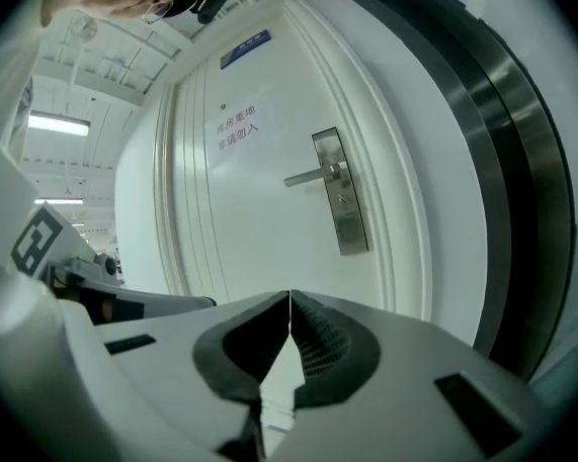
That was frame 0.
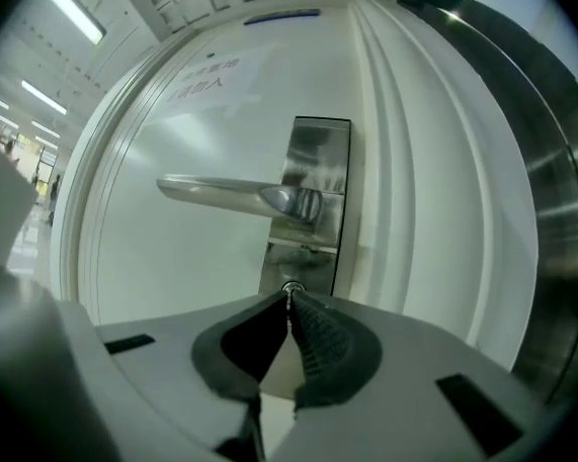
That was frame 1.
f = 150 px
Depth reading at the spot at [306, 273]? 13.0 cm.
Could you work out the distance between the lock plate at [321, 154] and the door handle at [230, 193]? 10.6 cm.
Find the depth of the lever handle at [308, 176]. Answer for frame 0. 32.9 cm.
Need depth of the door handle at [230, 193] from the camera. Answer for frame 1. 9.1 cm.
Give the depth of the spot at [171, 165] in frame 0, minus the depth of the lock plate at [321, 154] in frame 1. 52.1 cm.
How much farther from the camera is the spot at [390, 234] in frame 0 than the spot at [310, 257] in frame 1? 16.4 cm.
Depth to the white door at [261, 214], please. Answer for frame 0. 46.4 cm.
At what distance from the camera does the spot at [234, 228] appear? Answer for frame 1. 16.0 cm.
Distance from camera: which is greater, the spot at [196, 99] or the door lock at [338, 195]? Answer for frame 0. The spot at [196, 99].
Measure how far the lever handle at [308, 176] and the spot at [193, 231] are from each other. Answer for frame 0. 55.3 cm.
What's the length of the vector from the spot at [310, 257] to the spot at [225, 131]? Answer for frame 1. 20.3 cm.
